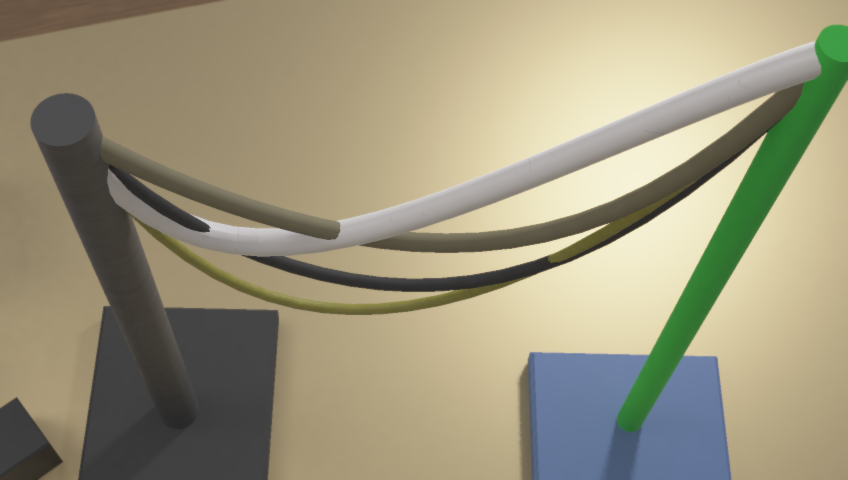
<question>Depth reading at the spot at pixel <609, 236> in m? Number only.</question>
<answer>0.444</answer>
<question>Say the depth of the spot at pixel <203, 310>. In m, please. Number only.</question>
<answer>0.645</answer>
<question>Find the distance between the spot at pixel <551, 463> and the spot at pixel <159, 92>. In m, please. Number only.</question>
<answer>0.323</answer>
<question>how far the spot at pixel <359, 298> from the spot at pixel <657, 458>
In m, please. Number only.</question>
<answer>0.182</answer>
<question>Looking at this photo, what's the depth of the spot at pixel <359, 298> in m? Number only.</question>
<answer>0.668</answer>
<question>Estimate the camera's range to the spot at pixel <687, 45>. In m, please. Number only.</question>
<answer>0.761</answer>
